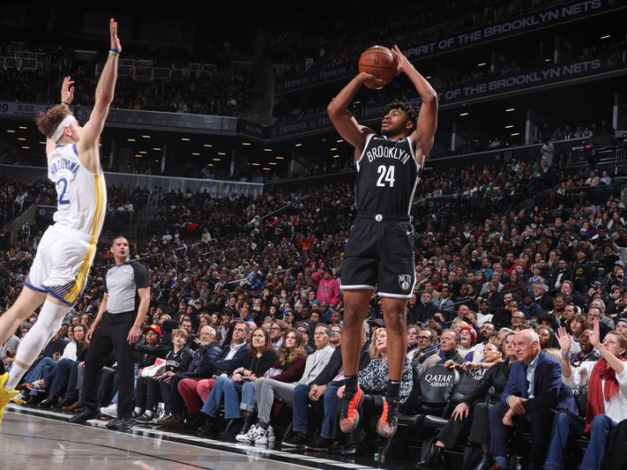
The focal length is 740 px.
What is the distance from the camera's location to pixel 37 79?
3637cm

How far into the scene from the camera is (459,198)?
2125cm

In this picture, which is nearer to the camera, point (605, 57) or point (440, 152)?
point (605, 57)

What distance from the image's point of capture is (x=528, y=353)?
6.98 m

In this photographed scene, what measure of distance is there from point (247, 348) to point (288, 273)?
9.53m

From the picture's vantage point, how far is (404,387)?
792 centimetres

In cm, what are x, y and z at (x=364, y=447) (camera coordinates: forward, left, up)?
(797, -55, -230)

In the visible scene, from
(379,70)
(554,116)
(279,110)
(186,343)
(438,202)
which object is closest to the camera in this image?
(379,70)

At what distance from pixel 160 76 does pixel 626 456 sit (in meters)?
35.9

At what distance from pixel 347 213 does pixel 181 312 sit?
10.3 meters

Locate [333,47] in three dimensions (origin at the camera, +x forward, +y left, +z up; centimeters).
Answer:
(3744, -103, 954)

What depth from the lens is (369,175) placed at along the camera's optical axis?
16.6 ft

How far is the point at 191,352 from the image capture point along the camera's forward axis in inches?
392

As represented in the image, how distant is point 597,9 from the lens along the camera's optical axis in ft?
83.7

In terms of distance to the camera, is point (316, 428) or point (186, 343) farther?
point (186, 343)

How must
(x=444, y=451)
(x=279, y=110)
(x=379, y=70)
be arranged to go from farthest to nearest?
(x=279, y=110) → (x=444, y=451) → (x=379, y=70)

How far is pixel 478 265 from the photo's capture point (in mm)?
14799

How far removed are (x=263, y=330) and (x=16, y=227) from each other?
24.5 m

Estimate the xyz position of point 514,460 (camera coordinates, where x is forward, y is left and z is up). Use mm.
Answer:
(7037, -1918, -2154)

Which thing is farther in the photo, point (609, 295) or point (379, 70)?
point (609, 295)

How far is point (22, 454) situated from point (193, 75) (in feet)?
114

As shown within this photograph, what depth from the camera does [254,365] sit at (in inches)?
358

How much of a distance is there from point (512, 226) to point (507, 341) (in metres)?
10.3
